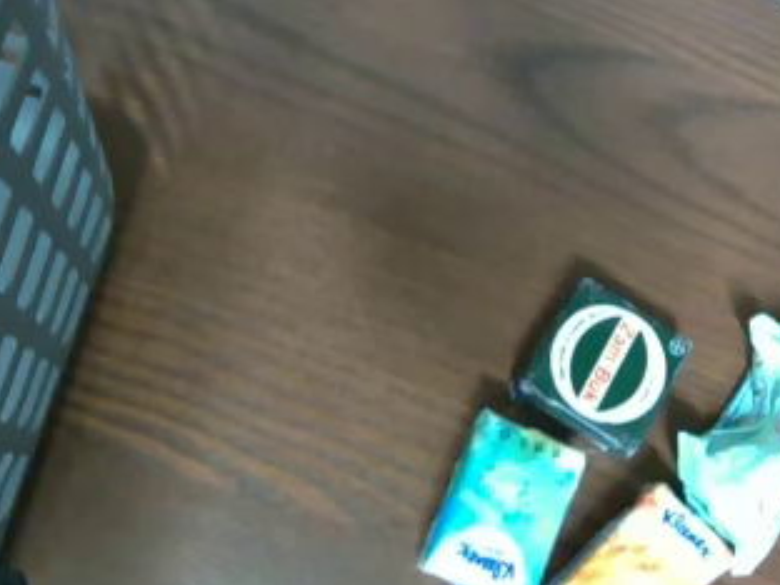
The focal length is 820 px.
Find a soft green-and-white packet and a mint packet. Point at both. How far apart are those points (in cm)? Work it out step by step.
Soft green-and-white packet: at (746, 466), depth ≈ 36.3 cm
Mint packet: at (518, 473), depth ≈ 35.8 cm
Offset in the image plane ≈ 10.3 cm
Depth offset = 36.3 - 35.8 = 0.5 cm
Distance = √(offset in the image plane² + depth offset²) = √(10.3² + 0.5²) = 10.3 cm
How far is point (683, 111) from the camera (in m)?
0.44
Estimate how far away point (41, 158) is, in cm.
24.8
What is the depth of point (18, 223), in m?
0.24
